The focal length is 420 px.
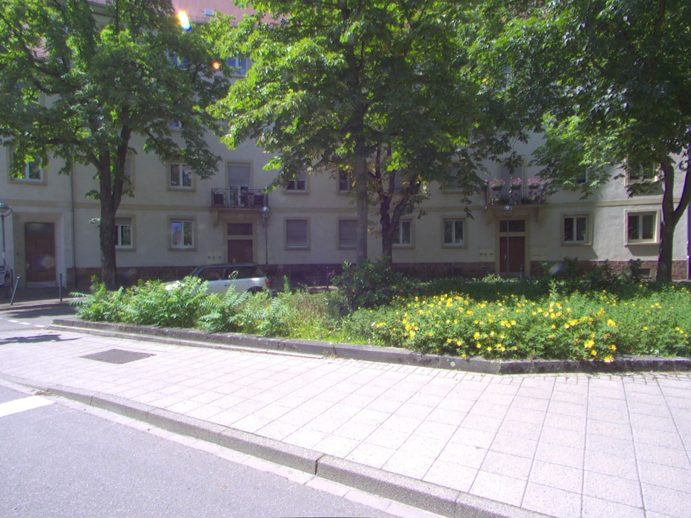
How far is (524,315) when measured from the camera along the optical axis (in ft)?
17.9

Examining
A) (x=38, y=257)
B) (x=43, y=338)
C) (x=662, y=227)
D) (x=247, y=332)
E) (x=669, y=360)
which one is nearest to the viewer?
(x=669, y=360)

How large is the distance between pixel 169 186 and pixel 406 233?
44.0ft

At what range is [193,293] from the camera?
8.68 meters

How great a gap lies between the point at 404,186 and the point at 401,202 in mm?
778

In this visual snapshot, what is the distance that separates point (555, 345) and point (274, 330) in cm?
412

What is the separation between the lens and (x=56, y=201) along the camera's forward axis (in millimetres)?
19546

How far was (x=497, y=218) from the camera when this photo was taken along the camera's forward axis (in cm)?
2433

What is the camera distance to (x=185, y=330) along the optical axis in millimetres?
7708

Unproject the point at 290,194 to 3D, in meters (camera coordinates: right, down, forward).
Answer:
(-3.12, -3.50, 23.67)

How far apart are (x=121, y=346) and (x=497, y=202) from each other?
20676 mm

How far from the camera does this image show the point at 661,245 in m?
19.6

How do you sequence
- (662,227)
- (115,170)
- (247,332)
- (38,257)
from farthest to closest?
(662,227), (38,257), (115,170), (247,332)

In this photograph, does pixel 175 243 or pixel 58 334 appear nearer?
pixel 58 334

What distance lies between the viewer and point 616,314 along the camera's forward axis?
5.59 meters

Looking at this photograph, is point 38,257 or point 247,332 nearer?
point 247,332

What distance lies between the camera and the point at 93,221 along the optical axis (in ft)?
56.1

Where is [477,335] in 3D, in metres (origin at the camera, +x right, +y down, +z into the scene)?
(1.62, 0.90, 5.27)

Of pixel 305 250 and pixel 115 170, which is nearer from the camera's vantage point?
pixel 115 170

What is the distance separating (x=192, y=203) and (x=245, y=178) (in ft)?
10.4

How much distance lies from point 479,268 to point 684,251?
9683 millimetres

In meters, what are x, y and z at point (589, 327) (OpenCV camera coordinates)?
(2.87, 0.77, 5.14)

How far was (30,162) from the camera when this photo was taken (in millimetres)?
19152
